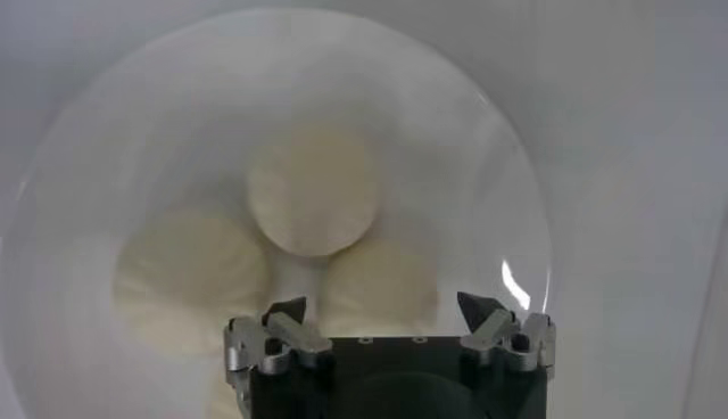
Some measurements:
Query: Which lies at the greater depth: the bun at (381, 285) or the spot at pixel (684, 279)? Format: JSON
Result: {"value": "spot at pixel (684, 279)"}
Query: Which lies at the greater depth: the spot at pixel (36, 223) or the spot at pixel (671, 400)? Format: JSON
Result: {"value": "spot at pixel (671, 400)"}
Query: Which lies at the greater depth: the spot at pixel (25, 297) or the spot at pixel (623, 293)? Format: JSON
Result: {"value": "spot at pixel (623, 293)"}
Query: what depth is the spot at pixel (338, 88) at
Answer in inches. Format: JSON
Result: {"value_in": 8.7}
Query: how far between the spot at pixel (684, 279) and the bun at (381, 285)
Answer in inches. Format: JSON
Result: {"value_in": 10.6}
